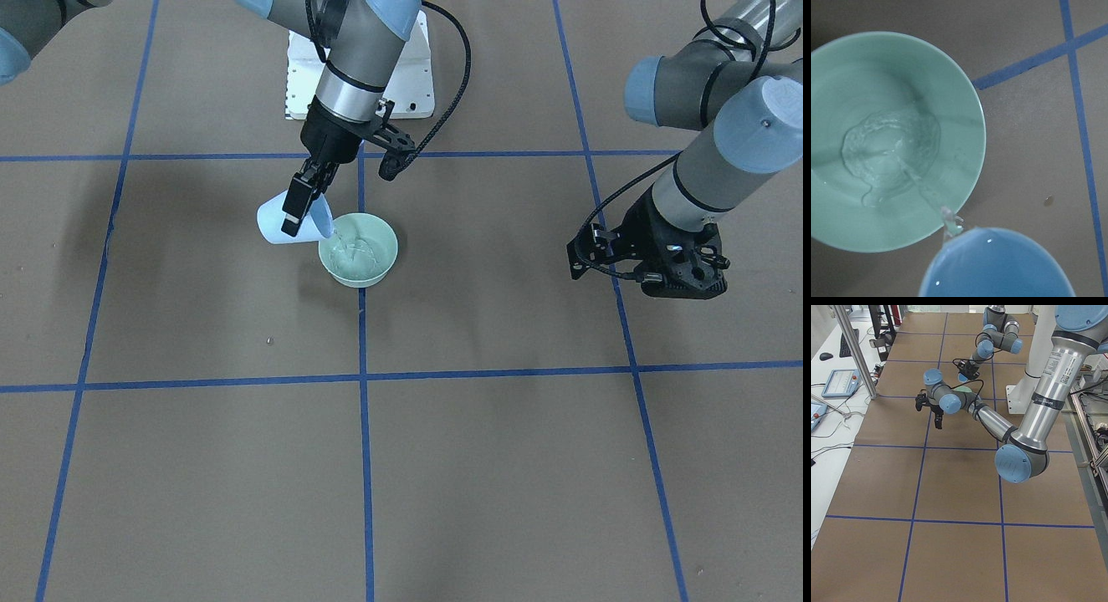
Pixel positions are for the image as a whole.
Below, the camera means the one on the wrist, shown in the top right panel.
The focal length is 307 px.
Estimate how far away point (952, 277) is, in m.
0.151
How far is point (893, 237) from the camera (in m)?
0.186
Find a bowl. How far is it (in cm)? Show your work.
Pixel: (819, 86)
Opposite edges: (873, 32), (873, 252)
Size in pixels = 252 − 32 = 220 px
Actual size ≈ 11.7 cm
Distance = focal length × actual size / size in pixels = 307 × 11.7 / 220 = 16.3 cm
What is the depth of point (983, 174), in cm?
25.7
